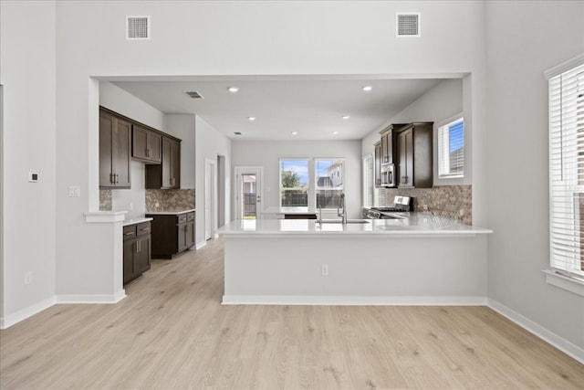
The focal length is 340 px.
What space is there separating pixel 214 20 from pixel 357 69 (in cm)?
161

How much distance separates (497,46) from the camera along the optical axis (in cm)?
347

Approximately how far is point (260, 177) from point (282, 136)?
1512 millimetres

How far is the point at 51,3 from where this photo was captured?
372 centimetres

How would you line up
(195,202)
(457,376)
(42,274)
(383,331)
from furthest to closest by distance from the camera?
(195,202), (42,274), (383,331), (457,376)

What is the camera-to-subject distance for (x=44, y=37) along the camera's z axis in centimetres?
363

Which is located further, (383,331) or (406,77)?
(406,77)

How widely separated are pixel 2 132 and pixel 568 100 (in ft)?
15.4

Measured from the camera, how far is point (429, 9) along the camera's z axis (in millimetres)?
3672

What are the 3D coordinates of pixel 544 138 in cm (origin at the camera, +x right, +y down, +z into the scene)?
(208, -47, 284)

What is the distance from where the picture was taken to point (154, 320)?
3.33 meters

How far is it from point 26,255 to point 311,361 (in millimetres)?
2957

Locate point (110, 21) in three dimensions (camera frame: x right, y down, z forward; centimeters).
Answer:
(-197, -188, 374)

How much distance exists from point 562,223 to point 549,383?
116cm

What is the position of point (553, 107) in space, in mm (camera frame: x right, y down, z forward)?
(2062, -691, 2719)

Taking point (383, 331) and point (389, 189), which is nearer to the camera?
point (383, 331)

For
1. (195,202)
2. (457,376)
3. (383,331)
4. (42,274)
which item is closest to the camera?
(457,376)

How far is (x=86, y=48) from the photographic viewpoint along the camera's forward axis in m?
3.78

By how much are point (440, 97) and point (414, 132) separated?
1.95 feet

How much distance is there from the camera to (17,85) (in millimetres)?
3258

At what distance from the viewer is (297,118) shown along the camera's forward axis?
287 inches

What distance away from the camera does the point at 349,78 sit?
3.80m

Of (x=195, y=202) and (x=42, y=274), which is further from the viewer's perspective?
(x=195, y=202)
